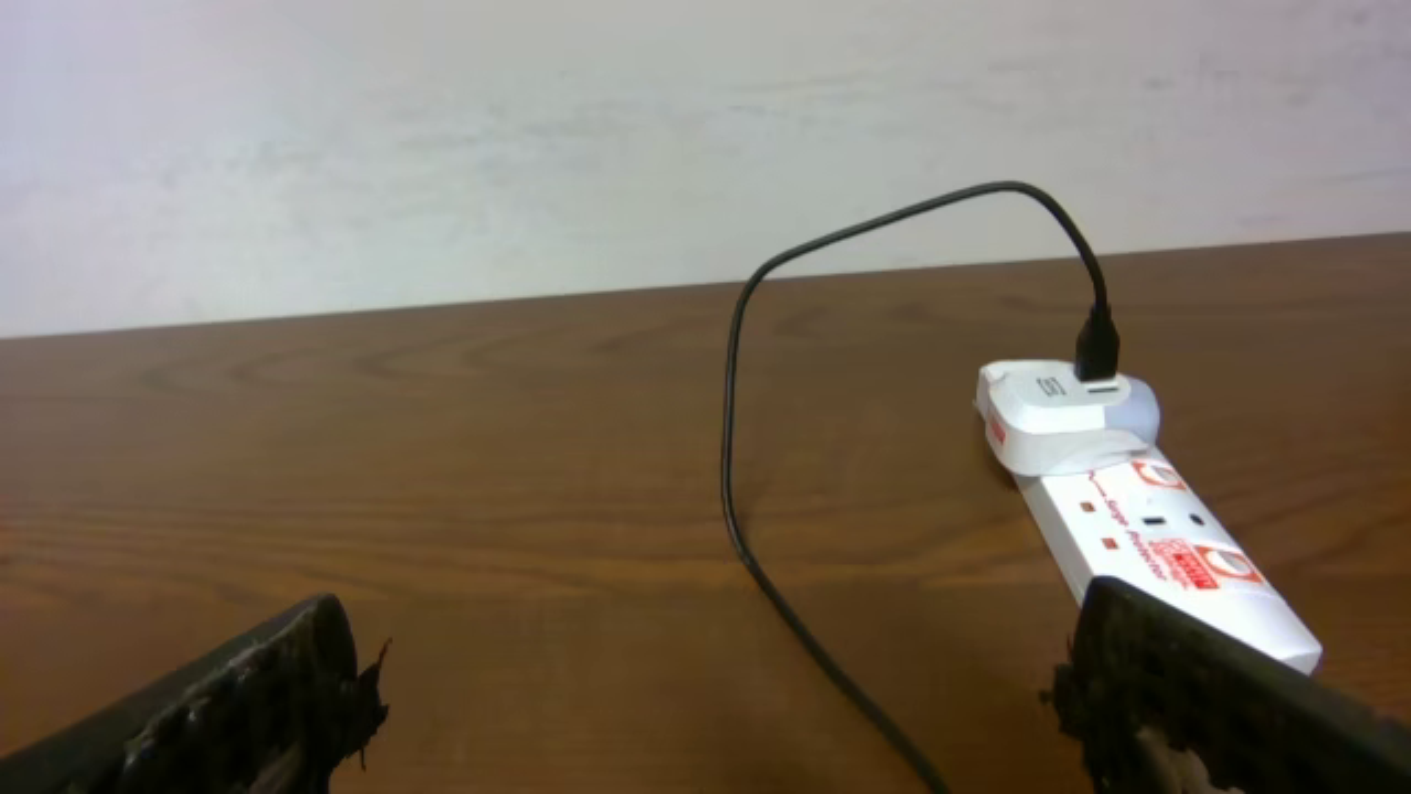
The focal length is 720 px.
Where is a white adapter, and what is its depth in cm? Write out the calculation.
Pixel: (1070, 426)
Opposite edges: (1068, 362), (1068, 473)
Apparent size = 473 - 362 = 111 px
Actual size ≈ 5.2 cm
Distance from the camera = focal length * actual size / apparent size = 720 * 5.2 / 111 = 33.7 cm
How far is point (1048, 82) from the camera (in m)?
0.53
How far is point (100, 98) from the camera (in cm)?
57.4
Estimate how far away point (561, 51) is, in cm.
53.7
